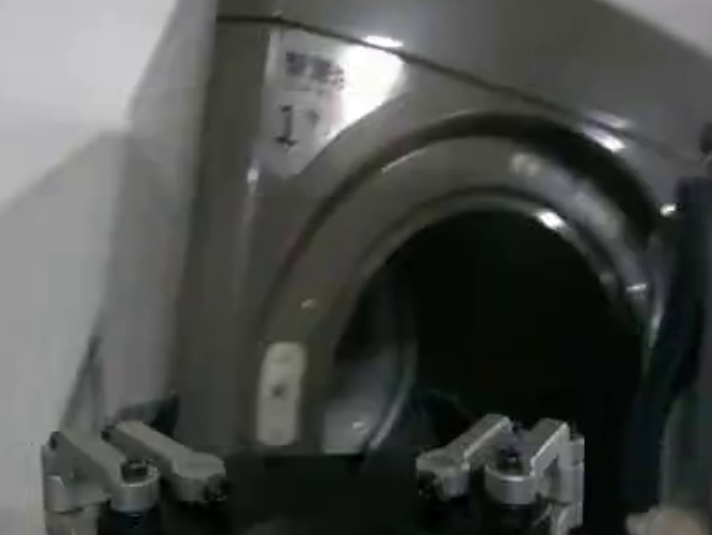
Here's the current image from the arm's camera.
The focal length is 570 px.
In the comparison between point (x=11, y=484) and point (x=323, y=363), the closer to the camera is point (x=323, y=363).
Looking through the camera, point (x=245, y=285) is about 430 mm away.
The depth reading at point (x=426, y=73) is 507 mm.
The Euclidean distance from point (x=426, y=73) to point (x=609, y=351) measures 325 mm.
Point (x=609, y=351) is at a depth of 595 mm.
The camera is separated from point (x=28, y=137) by 834 mm.
